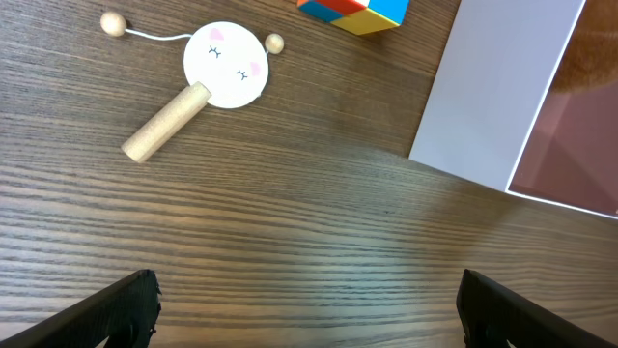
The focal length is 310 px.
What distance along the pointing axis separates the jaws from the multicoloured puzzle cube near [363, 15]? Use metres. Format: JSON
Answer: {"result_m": 0.135}
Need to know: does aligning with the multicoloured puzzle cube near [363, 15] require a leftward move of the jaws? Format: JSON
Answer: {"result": false}
